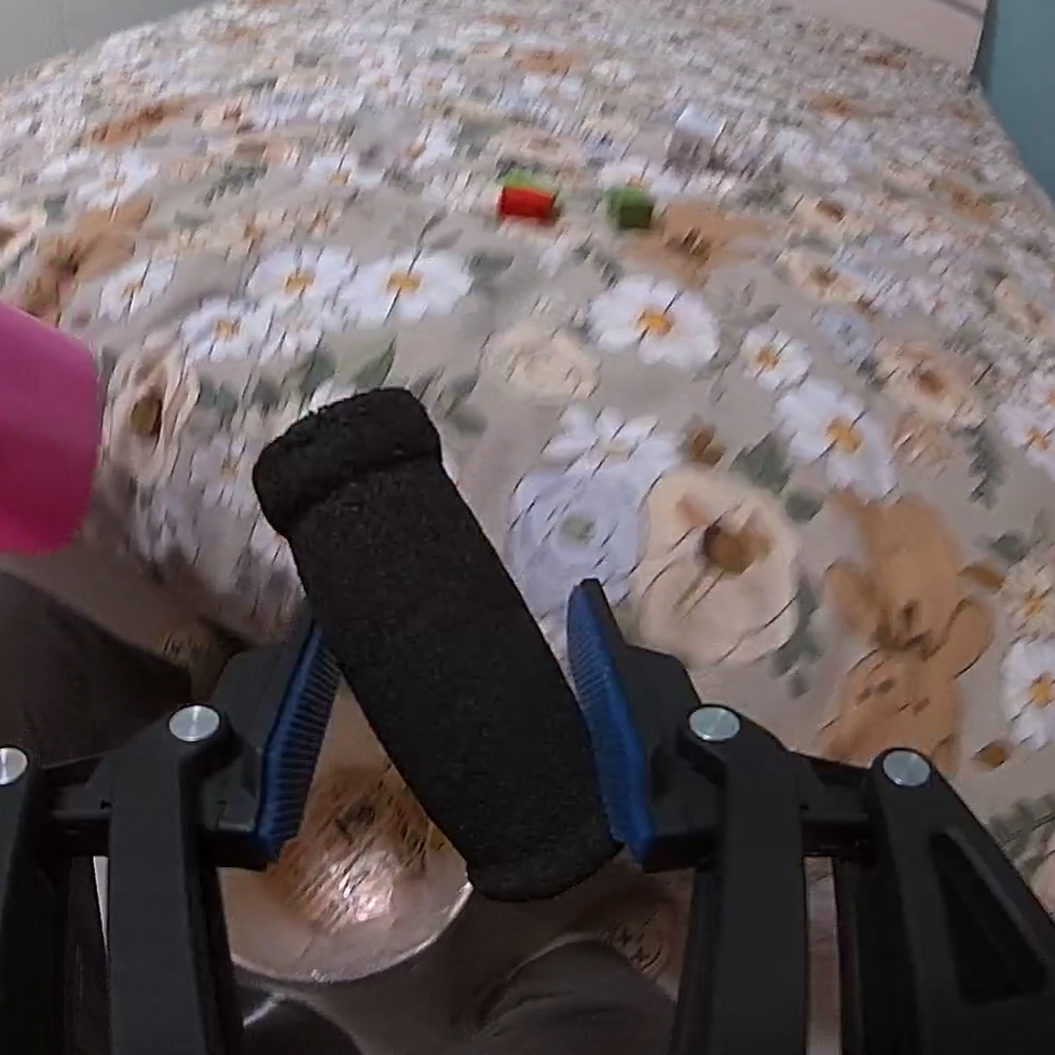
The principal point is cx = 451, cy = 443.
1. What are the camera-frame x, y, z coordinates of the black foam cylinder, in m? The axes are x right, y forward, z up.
(-0.004, 0.093, -0.032)
